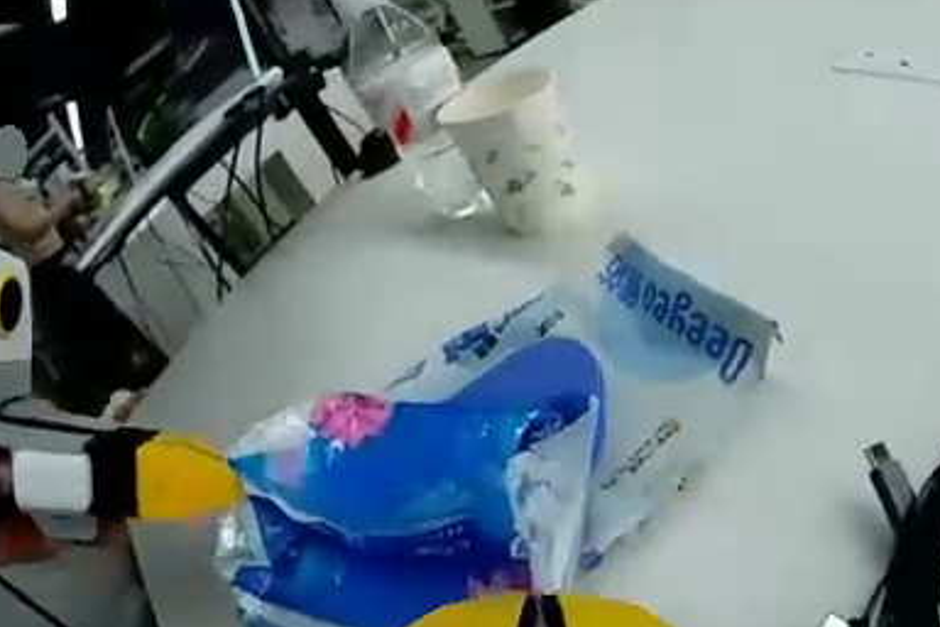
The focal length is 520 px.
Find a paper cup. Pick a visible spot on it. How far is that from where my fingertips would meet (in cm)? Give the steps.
Where the fingertips would meet: pixel (569, 557), depth ≈ 12.8 cm
Paper cup: pixel (505, 123), depth ≈ 23.5 cm
Ahead = object depth - fingertip depth = 23.5 - 12.8 = 10.7 cm
Right of the fingertips ≈ -2.2 cm
Down from the fingertips ≈ -16.4 cm
Total distance = √(ahead² + right² + down²) = √(10.7² + (-2.2)² + (-16.4)²) = 19.7 cm
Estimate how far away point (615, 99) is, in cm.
39.3
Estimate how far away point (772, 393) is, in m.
0.169
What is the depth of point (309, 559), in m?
0.157
